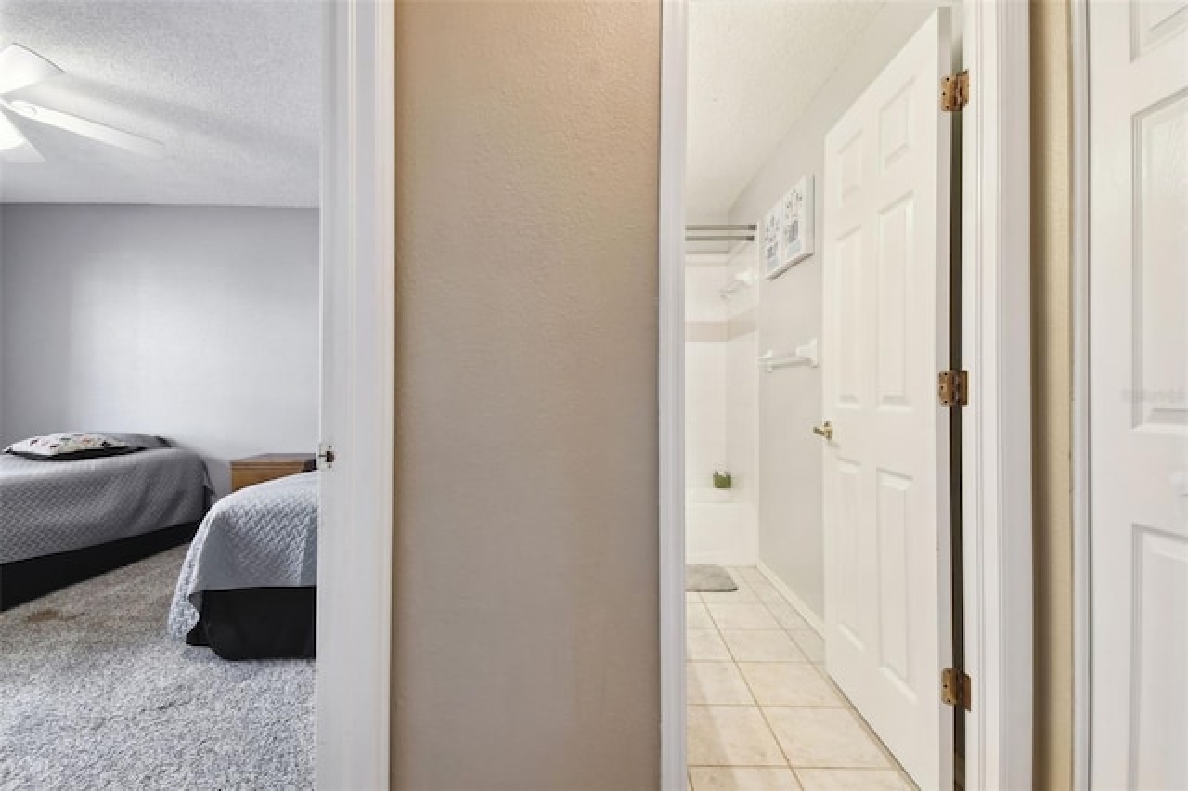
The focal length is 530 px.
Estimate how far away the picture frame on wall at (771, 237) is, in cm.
287.9
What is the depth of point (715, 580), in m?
2.947
